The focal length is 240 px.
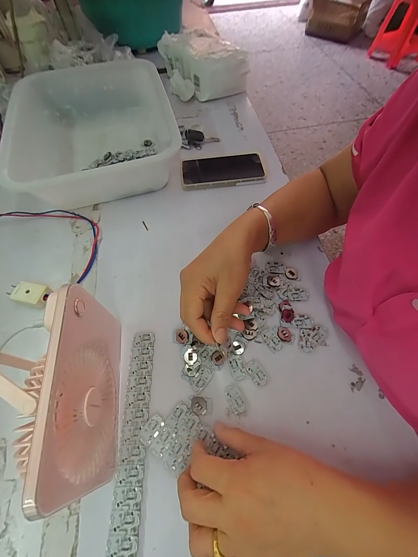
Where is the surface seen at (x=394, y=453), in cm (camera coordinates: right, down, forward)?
(19.9, 18.8, 26.3)

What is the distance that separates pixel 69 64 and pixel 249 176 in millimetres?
514

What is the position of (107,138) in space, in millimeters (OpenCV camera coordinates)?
(-247, -343, 598)

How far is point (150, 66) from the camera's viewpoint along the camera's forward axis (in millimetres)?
588

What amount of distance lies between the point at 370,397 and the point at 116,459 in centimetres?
30.1

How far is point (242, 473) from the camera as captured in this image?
198mm

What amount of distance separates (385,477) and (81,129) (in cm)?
83.0

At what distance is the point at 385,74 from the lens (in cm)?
200.1

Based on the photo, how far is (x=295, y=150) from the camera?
65.17 inches

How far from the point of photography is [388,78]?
1.977m

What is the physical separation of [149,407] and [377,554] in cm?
23.0

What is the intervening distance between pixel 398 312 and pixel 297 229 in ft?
0.564

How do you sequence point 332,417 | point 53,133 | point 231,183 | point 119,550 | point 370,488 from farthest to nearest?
1. point 53,133
2. point 231,183
3. point 332,417
4. point 119,550
5. point 370,488

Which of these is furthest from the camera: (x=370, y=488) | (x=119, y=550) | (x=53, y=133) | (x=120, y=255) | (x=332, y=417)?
(x=53, y=133)

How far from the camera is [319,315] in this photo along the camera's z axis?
1.111ft

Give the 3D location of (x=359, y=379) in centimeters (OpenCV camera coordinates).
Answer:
(18.5, 12.4, 30.1)

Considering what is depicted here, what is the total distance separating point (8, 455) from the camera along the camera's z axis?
0.279 metres

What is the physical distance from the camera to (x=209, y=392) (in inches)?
11.76

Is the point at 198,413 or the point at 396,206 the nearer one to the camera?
the point at 396,206

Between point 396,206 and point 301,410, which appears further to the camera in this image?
point 301,410

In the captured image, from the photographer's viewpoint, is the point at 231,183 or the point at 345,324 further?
the point at 231,183

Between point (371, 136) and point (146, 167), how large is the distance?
304mm

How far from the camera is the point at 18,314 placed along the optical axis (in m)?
0.367
